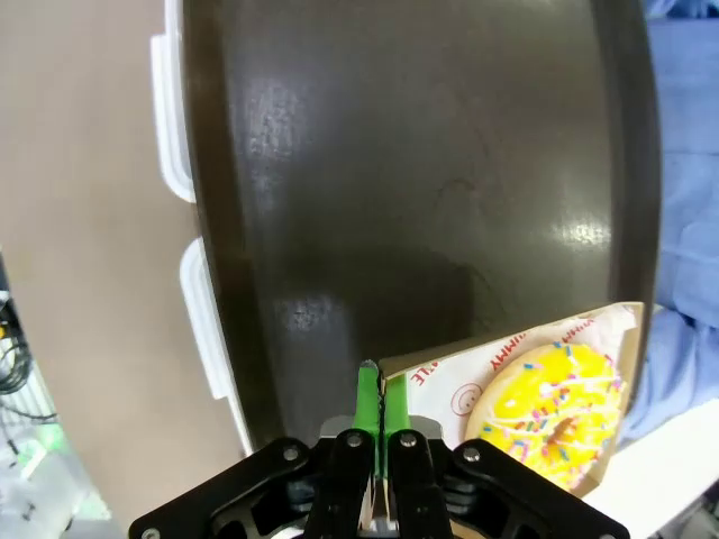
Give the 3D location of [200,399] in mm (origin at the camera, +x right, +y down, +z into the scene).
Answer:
(-189, 143, 443)

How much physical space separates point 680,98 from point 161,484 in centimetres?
82.5

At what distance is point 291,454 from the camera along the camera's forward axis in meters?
0.10

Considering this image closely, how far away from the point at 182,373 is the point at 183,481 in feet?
0.56

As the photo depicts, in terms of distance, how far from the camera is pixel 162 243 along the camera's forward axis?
0.39 meters

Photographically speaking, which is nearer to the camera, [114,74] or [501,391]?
[501,391]

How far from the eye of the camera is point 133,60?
33.3 cm

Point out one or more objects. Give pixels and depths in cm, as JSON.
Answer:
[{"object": "yellow donut", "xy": [551, 416], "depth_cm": 15.8}, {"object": "carton", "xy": [439, 371], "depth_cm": 15.2}, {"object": "paper liner", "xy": [494, 359], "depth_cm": 16.0}]

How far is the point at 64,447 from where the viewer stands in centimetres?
55.2

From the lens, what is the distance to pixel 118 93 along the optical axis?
340 millimetres

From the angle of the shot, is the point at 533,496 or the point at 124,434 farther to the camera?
the point at 124,434

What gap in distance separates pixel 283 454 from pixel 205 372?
379 millimetres

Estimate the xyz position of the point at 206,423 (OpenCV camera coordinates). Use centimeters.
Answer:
(-18.9, 17.8, 45.3)

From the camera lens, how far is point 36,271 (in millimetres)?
362

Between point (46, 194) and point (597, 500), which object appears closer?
point (46, 194)

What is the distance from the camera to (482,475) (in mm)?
87

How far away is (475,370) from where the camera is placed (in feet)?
0.52

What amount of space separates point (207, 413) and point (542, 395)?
409mm
